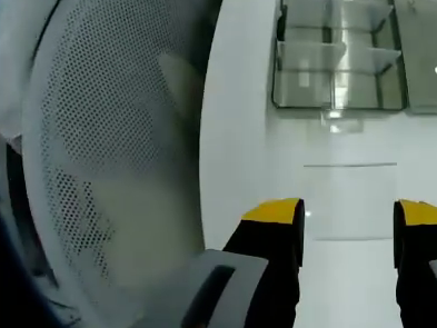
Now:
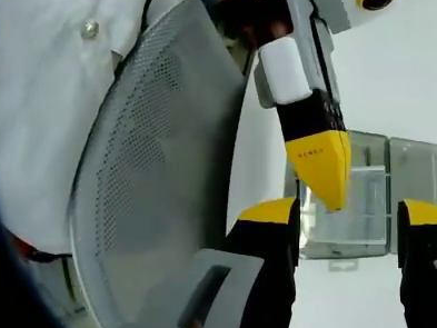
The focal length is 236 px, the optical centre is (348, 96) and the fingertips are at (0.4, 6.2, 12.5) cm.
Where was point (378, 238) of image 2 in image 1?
[391, 92]
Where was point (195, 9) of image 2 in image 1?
out of view
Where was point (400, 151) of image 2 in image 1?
[407, 2]
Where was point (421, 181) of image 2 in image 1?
out of view
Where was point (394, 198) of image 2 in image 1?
[405, 47]
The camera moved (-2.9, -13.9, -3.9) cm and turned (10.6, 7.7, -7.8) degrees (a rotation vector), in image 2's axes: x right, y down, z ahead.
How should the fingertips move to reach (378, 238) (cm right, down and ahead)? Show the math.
In image 1: (391, 92)
Lens distortion: too large to triangulate
Depth ≈ 26.2 cm
Right of the camera ≈ 3.8 cm
Down from the camera ≈ 18.3 cm
Offset = (right, down, depth) − fingertips = (3.8, 18.3, 26.2) − (0.4, 6.2, 12.5) = (3.4, 12.1, 13.7) cm
If I closed now, would that point be between the fingertips? no
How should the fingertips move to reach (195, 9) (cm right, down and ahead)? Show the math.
In image 1: out of view, so can't triangulate
Depth ≈ 18.4 cm
Right of the camera ≈ -15.1 cm
Down from the camera ≈ -8.6 cm
Offset = (right, down, depth) − fingertips = (-15.1, -8.6, 18.4) − (0.4, 6.2, 12.5) = (-15.5, -14.8, 5.9) cm
If I closed now, would that point be between the fingertips? no
